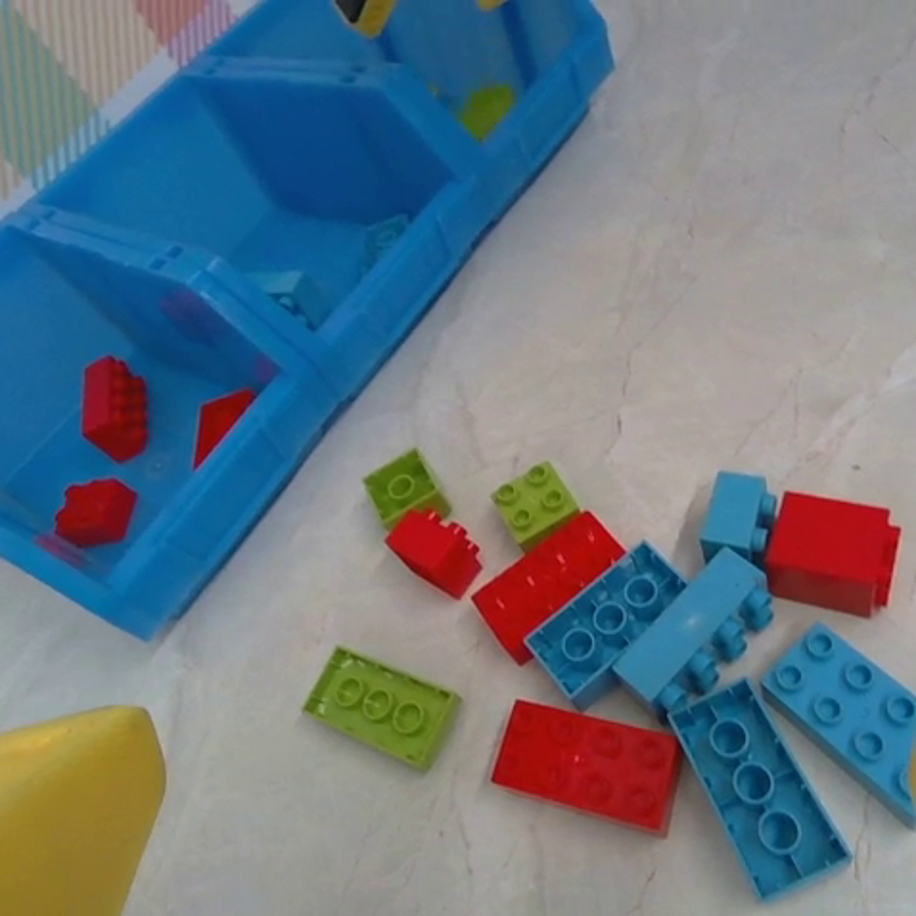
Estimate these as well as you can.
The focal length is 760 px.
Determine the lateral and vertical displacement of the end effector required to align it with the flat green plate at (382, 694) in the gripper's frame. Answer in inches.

Left by 2 in, down by 6 in.

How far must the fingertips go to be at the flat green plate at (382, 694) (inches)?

About 10 in.

